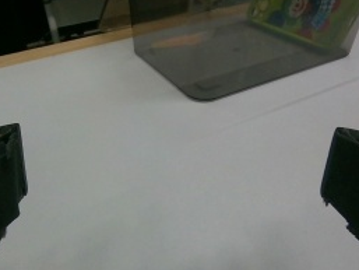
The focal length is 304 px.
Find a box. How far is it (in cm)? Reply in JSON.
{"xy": [241, 30], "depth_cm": 26.6}
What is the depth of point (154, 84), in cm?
33.2
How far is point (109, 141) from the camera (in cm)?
25.7
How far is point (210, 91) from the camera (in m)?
0.29
